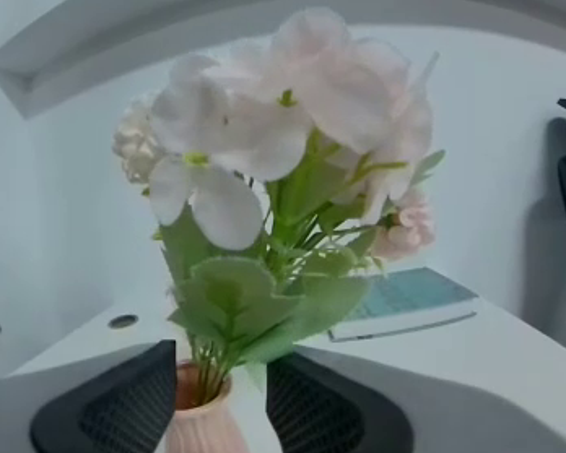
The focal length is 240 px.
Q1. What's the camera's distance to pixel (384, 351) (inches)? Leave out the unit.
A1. 12.8

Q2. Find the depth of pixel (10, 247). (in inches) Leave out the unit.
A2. 15.5

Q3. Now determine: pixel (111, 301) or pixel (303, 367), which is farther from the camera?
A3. pixel (111, 301)

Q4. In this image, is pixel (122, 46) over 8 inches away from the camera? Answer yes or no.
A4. Yes.

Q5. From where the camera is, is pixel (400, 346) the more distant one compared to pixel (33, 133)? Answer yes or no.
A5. No.

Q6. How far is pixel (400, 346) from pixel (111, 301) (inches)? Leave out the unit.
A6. 24.9

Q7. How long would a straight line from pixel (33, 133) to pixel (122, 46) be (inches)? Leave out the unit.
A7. 15.1

